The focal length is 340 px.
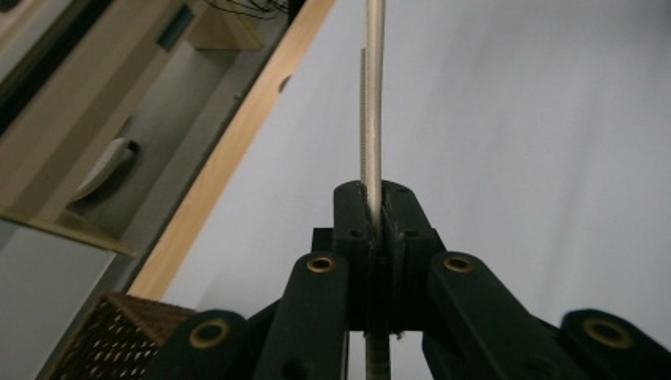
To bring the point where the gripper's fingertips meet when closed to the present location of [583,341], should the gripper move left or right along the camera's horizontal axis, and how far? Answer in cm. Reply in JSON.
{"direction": "right", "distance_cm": 3.1}

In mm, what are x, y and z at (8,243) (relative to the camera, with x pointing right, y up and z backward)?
(-1040, -170, -1084)

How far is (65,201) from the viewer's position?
1221mm

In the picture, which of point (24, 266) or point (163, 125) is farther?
point (163, 125)

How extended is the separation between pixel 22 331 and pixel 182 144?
2.973 ft

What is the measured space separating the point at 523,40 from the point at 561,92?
0.09 m

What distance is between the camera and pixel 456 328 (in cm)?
6.1

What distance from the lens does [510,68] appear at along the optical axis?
39.0cm

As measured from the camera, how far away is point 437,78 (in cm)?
42.8

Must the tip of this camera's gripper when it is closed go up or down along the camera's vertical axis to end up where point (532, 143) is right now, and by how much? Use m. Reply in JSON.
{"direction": "up", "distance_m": 0.054}

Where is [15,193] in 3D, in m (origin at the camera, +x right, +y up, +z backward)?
(-1.037, -0.014, -1.101)

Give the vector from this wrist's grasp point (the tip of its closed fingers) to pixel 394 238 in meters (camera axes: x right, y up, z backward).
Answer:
(0.005, -0.004, 0.029)

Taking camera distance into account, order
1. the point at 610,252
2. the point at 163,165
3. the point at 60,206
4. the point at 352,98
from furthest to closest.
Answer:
1. the point at 163,165
2. the point at 60,206
3. the point at 352,98
4. the point at 610,252

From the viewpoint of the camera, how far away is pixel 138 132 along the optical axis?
186.1cm

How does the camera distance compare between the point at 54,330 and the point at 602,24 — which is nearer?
the point at 602,24

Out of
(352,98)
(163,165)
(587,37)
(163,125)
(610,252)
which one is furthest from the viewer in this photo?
(163,125)

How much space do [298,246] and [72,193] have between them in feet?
4.04

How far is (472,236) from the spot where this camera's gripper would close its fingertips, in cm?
24.6

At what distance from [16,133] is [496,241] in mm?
1396

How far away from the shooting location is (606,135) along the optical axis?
315 mm

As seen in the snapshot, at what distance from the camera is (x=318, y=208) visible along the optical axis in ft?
1.36

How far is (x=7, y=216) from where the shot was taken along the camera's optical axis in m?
1.09

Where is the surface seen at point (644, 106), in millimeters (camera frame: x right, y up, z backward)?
(283, 76, -313)

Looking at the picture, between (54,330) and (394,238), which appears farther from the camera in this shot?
(54,330)

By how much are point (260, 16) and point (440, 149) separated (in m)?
1.61

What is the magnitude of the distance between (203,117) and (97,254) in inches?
29.36

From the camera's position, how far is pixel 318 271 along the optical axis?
0.233 ft
